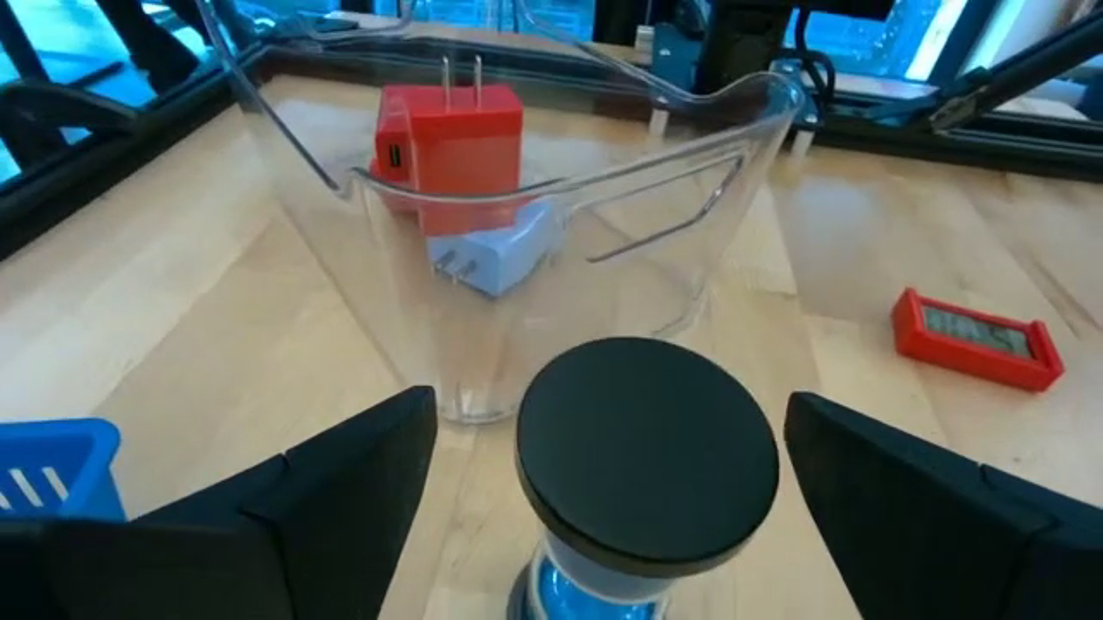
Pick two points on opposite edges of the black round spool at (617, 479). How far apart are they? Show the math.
True span ≈ 4.1 cm
Endpoints: (519, 475), (775, 487)
Span in the image = sqrt((775 - 519)^2 + (487 - 475)^2) = 256 px
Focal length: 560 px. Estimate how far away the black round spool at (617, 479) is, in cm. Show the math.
Distance from the camera = focal length * true span / span in the image = 560 * 4.1 / 256 = 9.0 cm
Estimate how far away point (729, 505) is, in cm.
8.7
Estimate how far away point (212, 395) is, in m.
0.215
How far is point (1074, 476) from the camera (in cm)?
21.8
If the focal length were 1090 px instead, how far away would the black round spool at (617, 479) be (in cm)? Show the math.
Distance from the camera = focal length * true span / span in the image = 1090 * 4.1 / 256 = 17.5 cm
